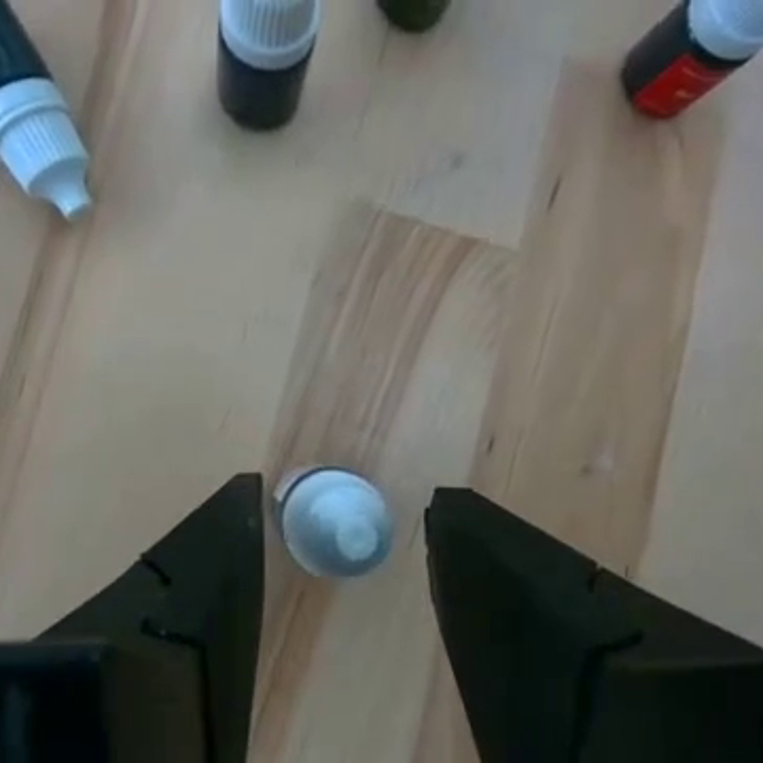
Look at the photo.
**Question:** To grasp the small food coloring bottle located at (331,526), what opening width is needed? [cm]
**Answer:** about 1.9 cm

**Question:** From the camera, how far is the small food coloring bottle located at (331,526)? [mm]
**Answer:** about 104 mm

